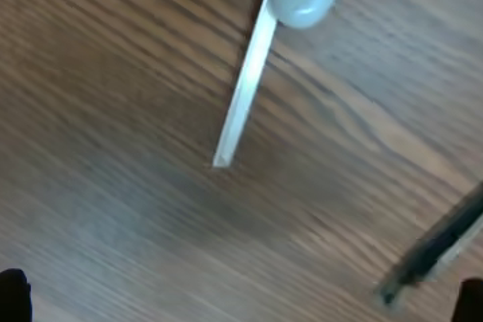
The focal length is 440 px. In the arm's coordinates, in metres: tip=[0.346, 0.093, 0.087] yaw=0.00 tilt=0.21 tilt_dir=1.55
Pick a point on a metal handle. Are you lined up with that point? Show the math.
Metal handle: at (244, 97)
Going straight down, the gripper lands at: (242, 161)
Gap right in the picture ~ 0.001 m
Gap up in the picture ~ 0.028 m
Picture right, in the arm's axes = (cos(yaw), sin(yaw)) = (cos(0.00), sin(0.00)) = (1.000, 0.000)
Picture up, in the arm's axes = (-sin(yaw), cos(yaw)) = (0.000, 1.000)
Move = gap right * picture right + gap up * picture up = 0.001 * (1.000, 0.000) + 0.028 * (0.000, 1.000) = (0.001, 0.028) m
Target = tip + move = (0.346, 0.093) + (0.001, 0.028) = (0.347, 0.121) m
Length of the move = sqrt(0.001**2 + 0.028**2) = 0.028 m
Lined up (within 0.02 m)? 0.028 >= 0.02, so no
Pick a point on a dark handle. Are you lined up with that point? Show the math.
Dark handle: at (459, 230)
Going straight down, the gripper lands at: (242, 161)
Gap right in the picture ~ 0.098 m
Gap up in the picture ~ -0.032 m
Picture right, in the arm's axes = (cos(yaw), sin(yaw)) = (cos(0.00), sin(0.00)) = (1.000, 0.000)
Picture up, in the arm's axes = (-sin(yaw), cos(yaw)) = (0.000, 1.000)
Move = gap right * picture right + gap up * picture up = 0.098 * (1.000, 0.000) + (-0.032) * (0.000, 1.000) = (0.098, -0.032) m
Target = tip + move = (0.346, 0.093) + (0.098, -0.032) = (0.444, 0.061) m
Length of the move = sqrt(0.098**2 + (-0.032)**2) = 0.103 m
Lined up (within 0.02 m)? 0.103 >= 0.02, so no
